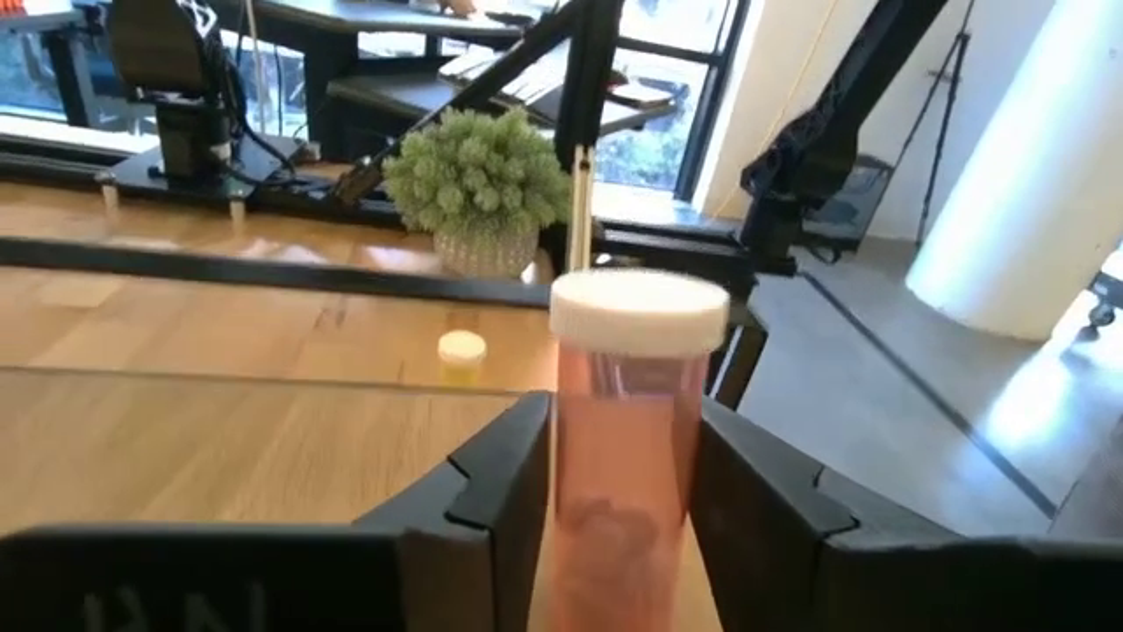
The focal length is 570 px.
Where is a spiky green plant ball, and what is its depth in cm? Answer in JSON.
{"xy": [478, 181], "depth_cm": 46.3}
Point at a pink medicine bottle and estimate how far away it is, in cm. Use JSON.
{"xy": [637, 318], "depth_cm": 8.8}
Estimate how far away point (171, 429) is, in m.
0.138
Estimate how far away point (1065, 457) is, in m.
1.774
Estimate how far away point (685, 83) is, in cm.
265.2
